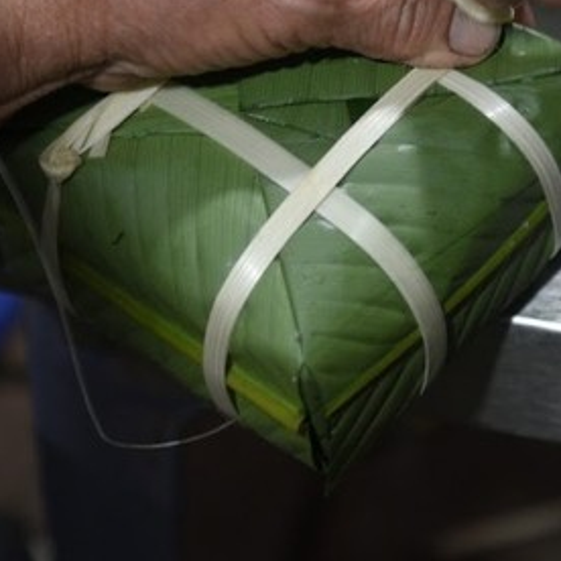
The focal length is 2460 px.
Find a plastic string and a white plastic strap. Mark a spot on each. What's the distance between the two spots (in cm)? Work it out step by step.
Plastic string: pixel (289, 179), depth ≈ 69.3 cm
White plastic strap: pixel (295, 220), depth ≈ 68.5 cm
Gap across the image ≈ 1.1 cm
Depth gap = 69.3 - 68.5 = 0.8 cm
Total distance = √(gap across the image² + depth gap²) = √(1.1² + 0.8²) = 1.4 cm
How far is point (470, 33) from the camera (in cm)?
72.0
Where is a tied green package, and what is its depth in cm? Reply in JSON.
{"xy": [338, 259], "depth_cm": 68.2}
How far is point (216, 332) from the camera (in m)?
0.683
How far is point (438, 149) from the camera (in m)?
0.700
